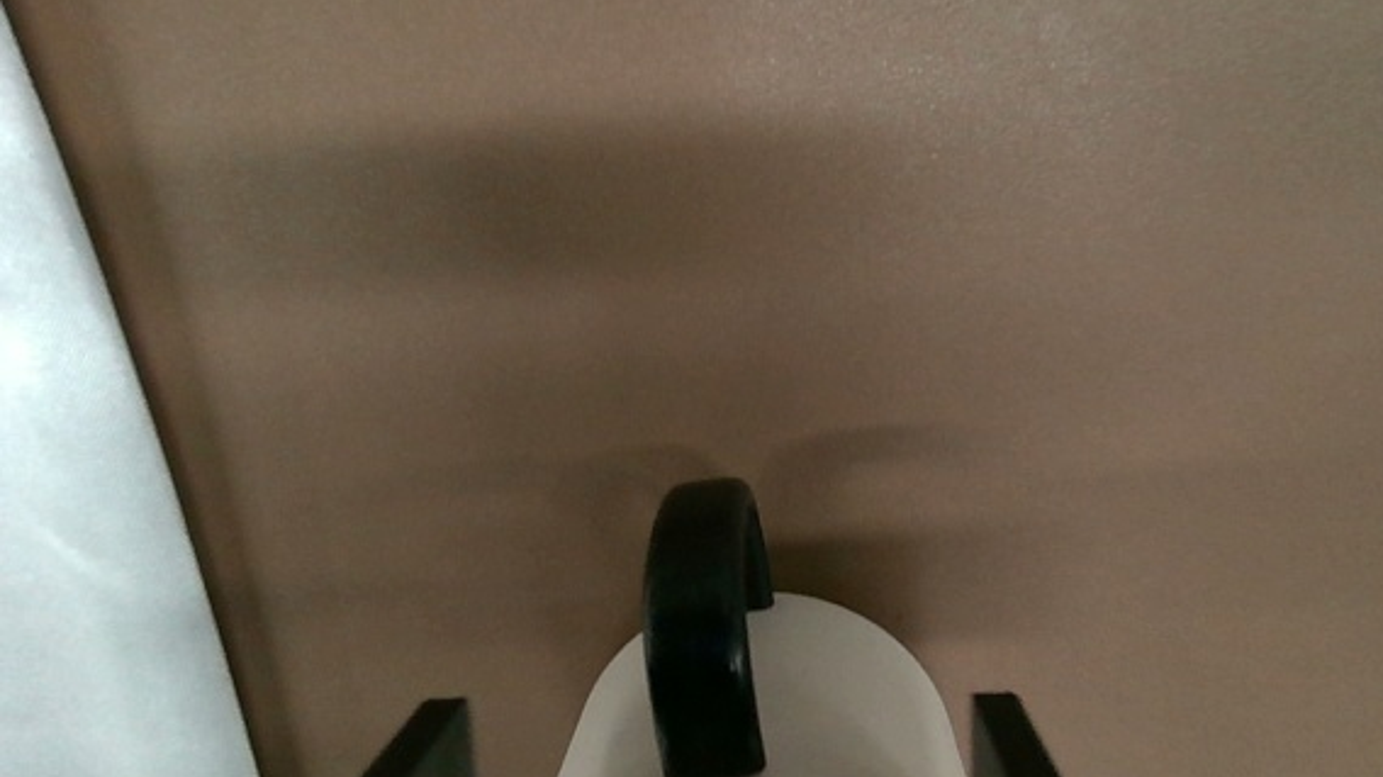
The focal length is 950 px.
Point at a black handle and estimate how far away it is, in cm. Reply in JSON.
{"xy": [707, 571], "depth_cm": 14.5}
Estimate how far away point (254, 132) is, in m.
0.190
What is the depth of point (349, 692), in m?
0.221
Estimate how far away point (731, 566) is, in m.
0.147
